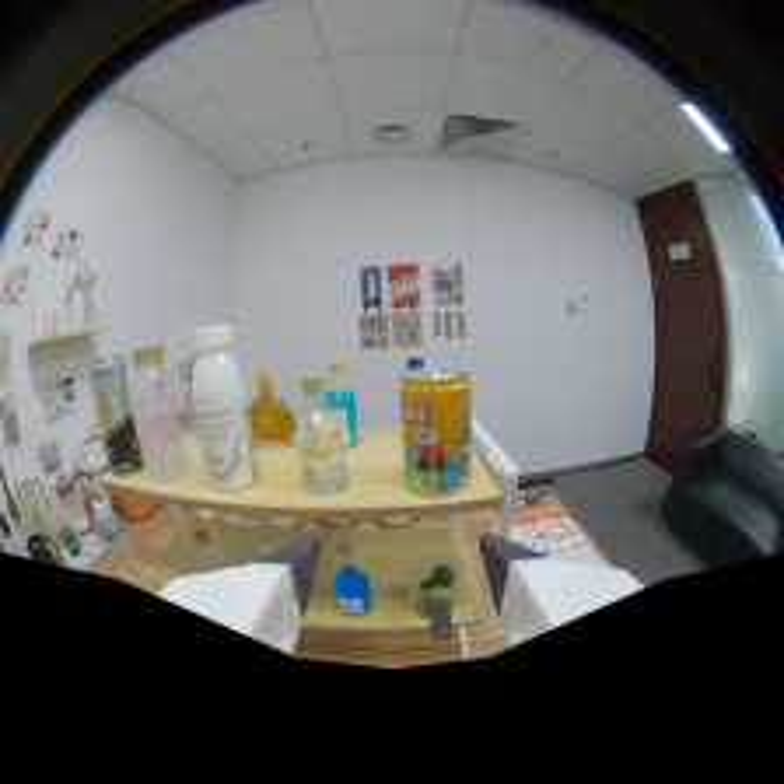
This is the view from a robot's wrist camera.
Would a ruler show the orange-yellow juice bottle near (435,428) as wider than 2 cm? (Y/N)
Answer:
Y
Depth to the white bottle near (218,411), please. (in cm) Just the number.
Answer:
23
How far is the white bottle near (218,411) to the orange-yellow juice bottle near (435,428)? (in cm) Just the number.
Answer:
18
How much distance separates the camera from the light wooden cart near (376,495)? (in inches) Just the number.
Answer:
9
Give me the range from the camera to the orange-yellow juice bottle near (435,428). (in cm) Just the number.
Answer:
22
